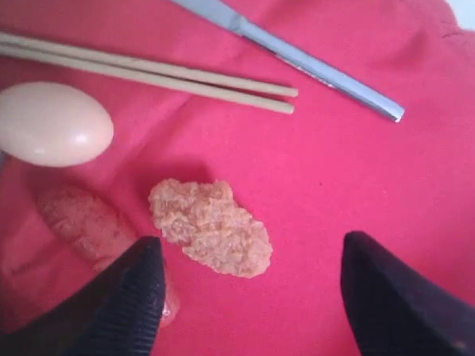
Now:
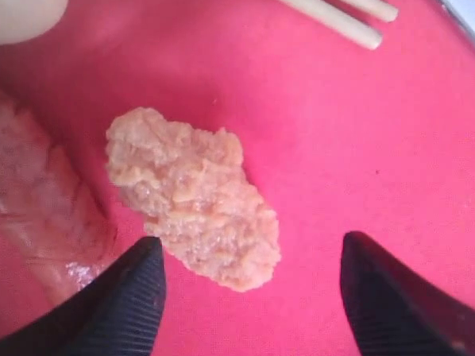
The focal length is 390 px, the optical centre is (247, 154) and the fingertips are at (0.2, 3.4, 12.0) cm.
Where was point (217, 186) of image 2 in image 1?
[221, 211]
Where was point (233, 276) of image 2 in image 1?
[246, 267]
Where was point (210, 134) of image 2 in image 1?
[209, 184]
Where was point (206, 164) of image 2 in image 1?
[212, 200]
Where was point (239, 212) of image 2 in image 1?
[238, 225]
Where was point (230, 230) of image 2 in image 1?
[236, 236]
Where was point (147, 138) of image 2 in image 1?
[173, 195]
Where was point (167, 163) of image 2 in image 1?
[188, 205]
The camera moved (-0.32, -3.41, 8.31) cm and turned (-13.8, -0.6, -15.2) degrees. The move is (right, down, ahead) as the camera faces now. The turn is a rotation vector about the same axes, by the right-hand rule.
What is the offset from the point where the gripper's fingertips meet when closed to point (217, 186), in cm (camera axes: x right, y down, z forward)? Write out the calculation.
Same point in image 1: (221, 211)
Lens distortion: small
Corrected for the turn = (221, 211) rotated by (13.8, 0.6, 15.2) degrees = (224, 109)
Parallax in y = 109 − 186 = -77 px
Pixels from centre = 109 − 154 = -45 px
Depth = (focal length × move down − pixels from centre × move ahead) / parallax = (390 × (-3.41) − (-45) × 8.31) / (-77) = (-1329.9 − (-373.95)) / (-77) = -955.95 / (-77) = 12.4 cm
Right of the camera = (x − centre x) × depth / focal length = (217 − 247) × 12.4 / 390 = -1.0 cm
Down from the camera = (y − centre y) × depth / focal length = (186 − 154) × 12.4 / 390 = 1.0 cm
Offset = (right, down, depth) − fingertips = (-1.0, 1.0, 12.4) − (0.2, 3.4, 12.0) = (-1.2, -2.4, 0.4) cm
Between the fingers? no
